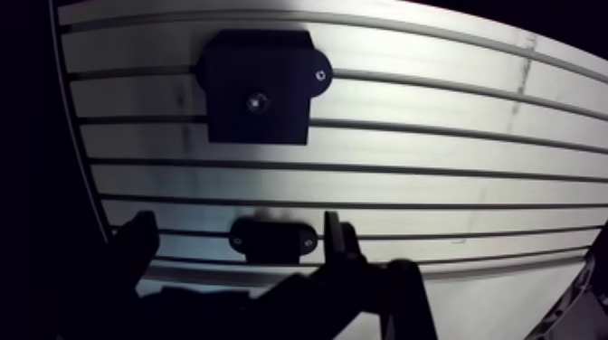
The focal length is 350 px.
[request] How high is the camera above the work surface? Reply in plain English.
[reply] The lens's height over the work surface is 11.7 in.
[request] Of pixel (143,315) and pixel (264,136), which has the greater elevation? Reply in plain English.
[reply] The one that's higher is pixel (143,315).
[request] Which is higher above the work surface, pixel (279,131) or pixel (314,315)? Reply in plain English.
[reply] The one that's higher is pixel (314,315).
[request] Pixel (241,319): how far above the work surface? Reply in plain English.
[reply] Measured up from the work surface, pixel (241,319) is at 9.7 in.
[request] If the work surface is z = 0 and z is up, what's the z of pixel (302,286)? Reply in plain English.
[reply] Relative to the work surface, the height of pixel (302,286) is 9.2 in.
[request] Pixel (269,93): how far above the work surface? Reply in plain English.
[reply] Pixel (269,93) is 2.7 in above the work surface.
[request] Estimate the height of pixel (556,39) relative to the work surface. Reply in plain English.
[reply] Relative to the work surface, the height of pixel (556,39) is 0.0 in.
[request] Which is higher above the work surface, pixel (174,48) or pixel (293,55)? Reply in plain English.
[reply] The one that's higher is pixel (293,55).
